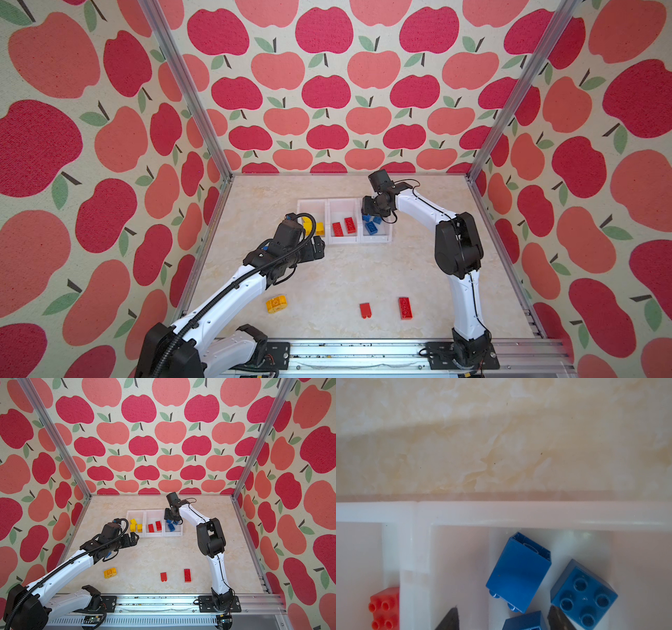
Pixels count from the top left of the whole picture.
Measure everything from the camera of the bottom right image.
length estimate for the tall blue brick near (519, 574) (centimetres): 4.9
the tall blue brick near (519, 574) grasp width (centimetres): 3.2
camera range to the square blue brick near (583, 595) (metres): 0.121
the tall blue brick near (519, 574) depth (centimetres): 11.8
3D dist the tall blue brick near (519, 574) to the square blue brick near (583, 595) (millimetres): 47
